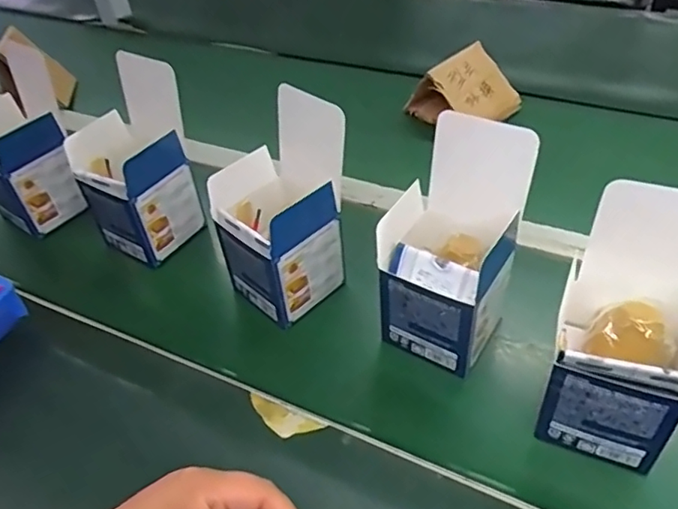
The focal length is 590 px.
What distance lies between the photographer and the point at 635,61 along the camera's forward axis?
0.961m

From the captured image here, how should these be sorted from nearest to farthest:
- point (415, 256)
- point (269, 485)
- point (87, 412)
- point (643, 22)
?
point (269, 485)
point (415, 256)
point (87, 412)
point (643, 22)

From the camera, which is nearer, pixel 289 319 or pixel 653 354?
pixel 653 354

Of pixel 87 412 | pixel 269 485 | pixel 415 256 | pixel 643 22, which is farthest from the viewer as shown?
pixel 643 22

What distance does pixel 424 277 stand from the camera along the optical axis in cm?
46.1

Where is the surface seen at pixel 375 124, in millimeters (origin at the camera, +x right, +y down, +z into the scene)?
(61, -217, 981)

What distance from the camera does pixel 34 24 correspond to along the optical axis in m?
0.978

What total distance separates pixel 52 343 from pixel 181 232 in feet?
0.544

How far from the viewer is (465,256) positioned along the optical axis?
17.99 inches

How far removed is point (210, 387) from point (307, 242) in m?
0.148

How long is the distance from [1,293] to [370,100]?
639mm

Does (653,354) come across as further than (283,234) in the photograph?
No

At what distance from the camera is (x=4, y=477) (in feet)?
1.594

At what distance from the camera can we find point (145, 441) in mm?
499

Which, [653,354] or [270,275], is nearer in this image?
[653,354]

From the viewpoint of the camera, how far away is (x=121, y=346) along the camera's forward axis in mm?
519

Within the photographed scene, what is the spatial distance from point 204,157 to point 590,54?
685mm

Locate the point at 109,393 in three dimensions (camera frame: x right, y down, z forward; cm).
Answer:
(-20.1, 12.2, 51.2)

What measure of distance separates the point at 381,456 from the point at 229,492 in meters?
0.127

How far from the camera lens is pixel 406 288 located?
1.499 feet

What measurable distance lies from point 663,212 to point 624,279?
0.206 ft

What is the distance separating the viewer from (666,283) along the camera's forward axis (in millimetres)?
399

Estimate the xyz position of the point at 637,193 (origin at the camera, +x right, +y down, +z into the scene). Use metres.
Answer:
(0.187, -0.038, 0.366)
